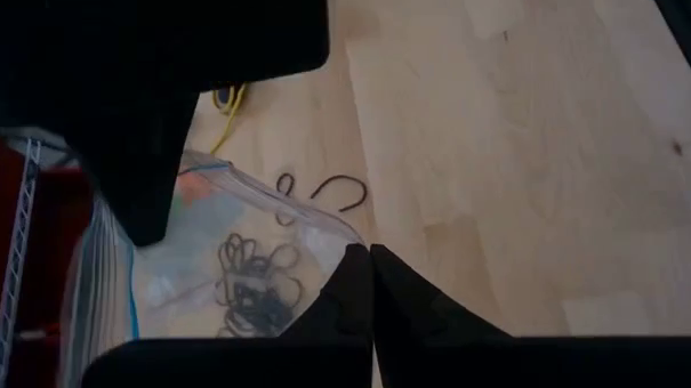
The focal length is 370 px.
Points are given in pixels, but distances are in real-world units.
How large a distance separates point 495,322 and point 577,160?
13.5cm

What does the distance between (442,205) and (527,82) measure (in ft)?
0.400

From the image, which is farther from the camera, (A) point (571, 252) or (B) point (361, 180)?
(B) point (361, 180)

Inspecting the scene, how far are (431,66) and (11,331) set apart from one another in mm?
1285

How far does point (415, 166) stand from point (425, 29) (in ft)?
0.461

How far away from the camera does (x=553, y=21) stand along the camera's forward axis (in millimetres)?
305

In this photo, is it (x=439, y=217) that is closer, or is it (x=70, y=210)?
(x=439, y=217)

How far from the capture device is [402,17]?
0.383 m

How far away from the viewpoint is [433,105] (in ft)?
1.127

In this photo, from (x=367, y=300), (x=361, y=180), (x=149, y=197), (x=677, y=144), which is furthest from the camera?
(x=361, y=180)

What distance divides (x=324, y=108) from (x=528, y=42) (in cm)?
20.4

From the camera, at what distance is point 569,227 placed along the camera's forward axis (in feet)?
0.874

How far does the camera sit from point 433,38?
0.359 meters

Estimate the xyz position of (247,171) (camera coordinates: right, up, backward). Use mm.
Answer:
(-120, 27, -451)

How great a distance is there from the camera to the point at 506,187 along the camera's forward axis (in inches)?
11.59

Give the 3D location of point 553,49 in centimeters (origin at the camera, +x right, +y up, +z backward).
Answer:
(16.8, 11.7, -30.0)

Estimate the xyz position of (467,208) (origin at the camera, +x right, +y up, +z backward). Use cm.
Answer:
(10.1, -1.2, -30.6)

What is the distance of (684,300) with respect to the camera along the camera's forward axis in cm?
22.7

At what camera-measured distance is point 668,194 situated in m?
0.242

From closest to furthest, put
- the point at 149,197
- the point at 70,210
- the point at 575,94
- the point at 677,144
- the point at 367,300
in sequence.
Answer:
the point at 367,300 → the point at 149,197 → the point at 677,144 → the point at 575,94 → the point at 70,210

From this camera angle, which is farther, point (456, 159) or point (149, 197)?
point (456, 159)

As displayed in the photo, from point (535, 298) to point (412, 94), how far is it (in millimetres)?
207

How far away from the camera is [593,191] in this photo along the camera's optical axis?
26.4 centimetres
